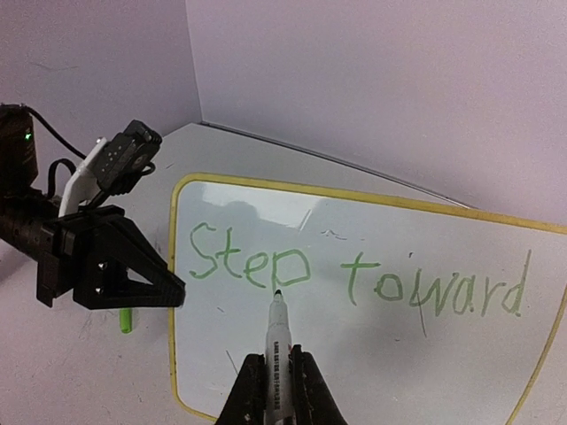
real distance the spot at (402, 265) to the spot at (353, 237) ... 1.4 inches
real distance the spot at (218, 38) to the spot at (404, 279) ... 28.0 inches
real distance the spot at (23, 119) to the spot at (183, 126) ... 26.8 inches
depth reading for the spot at (218, 38) ... 26.0 inches
camera-to-spot at (402, 265) distance ... 6.7 inches
z offset the spot at (183, 126) from the spot at (404, 279) ... 25.9 inches
